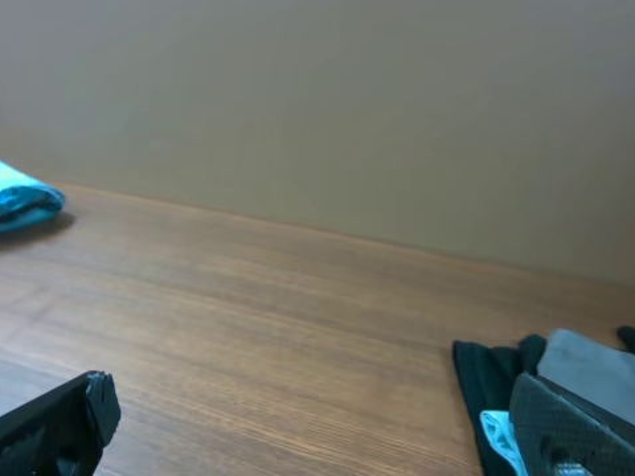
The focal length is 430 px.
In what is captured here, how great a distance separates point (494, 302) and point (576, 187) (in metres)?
0.183

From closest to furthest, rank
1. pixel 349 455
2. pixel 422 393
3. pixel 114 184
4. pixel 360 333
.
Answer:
1. pixel 349 455
2. pixel 422 393
3. pixel 360 333
4. pixel 114 184

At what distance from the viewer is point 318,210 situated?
645mm

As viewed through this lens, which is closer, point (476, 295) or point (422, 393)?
point (422, 393)

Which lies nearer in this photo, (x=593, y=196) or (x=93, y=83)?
(x=593, y=196)

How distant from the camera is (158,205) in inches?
27.40

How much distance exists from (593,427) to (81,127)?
31.47 inches

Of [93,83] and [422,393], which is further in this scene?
[93,83]

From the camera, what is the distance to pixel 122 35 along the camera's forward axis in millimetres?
619

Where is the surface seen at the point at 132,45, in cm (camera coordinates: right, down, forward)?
(-27.0, -28.2, 62.1)

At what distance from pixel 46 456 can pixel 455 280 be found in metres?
0.521

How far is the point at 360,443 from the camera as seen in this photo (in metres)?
0.309

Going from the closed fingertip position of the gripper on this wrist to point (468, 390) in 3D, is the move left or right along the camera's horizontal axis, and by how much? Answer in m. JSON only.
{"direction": "right", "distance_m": 0.126}

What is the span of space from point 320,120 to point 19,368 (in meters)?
0.438

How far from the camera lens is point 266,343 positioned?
403 mm

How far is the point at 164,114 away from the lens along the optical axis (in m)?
0.651

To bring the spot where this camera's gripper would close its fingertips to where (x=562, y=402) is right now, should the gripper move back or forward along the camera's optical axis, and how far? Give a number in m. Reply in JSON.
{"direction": "back", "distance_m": 0.017}

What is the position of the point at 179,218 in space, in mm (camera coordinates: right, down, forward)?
(-210, -29, 652)

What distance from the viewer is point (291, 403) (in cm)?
33.8

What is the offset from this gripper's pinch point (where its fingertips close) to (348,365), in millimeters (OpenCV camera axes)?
(29, 79, 289)

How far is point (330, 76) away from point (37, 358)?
17.82 inches

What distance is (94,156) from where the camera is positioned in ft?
2.365

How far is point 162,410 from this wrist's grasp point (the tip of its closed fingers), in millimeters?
273

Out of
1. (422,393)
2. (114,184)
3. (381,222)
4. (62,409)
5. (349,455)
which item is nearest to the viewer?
(62,409)

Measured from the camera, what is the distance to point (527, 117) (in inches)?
20.35

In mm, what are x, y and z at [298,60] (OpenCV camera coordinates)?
(-25, -235, 564)

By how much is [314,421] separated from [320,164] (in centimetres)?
37.9
